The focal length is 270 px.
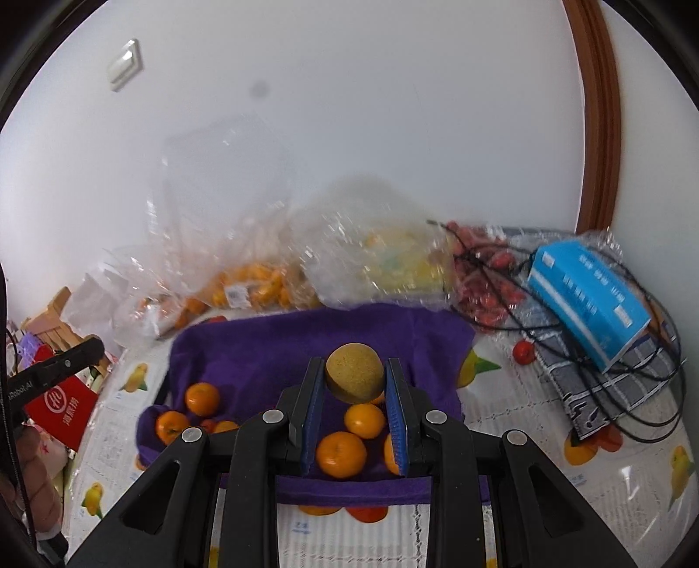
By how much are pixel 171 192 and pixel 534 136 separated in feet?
1.711

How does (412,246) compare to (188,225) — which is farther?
(412,246)

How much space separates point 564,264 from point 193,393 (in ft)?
1.436

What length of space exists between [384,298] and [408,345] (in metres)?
0.063

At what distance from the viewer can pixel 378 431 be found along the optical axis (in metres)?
0.207

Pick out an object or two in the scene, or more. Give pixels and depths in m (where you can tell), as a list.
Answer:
- blue rectangular box (587, 297)
- similar brownish-green fruit (355, 378): 0.106 m

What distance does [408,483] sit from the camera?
154 mm

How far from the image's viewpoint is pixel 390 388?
0.104m

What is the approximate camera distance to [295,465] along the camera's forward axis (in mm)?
64

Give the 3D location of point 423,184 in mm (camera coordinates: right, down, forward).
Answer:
(109, -179, 391)

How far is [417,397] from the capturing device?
91 millimetres

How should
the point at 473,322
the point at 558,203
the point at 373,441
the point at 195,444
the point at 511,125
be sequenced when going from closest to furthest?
the point at 195,444, the point at 373,441, the point at 473,322, the point at 511,125, the point at 558,203

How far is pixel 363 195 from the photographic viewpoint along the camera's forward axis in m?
0.410

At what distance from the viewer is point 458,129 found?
1.079 ft

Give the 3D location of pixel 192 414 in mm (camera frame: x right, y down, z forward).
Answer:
(-197, 143, 263)

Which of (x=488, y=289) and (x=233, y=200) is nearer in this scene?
(x=233, y=200)

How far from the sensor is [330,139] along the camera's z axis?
35.2cm

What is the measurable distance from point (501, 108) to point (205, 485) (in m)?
0.499
